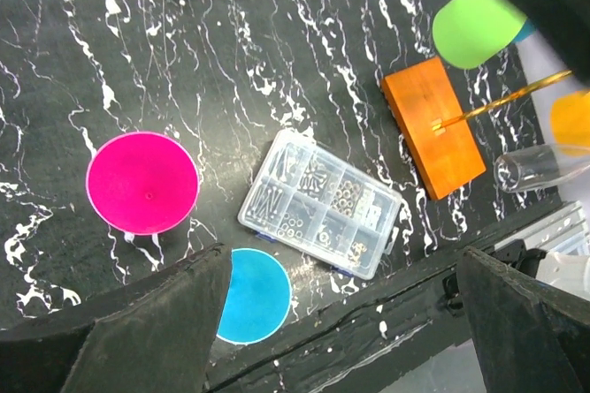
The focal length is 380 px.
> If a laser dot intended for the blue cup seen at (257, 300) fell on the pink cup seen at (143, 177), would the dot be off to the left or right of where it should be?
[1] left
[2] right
1
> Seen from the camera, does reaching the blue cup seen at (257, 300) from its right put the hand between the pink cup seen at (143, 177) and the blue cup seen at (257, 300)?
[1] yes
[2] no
2
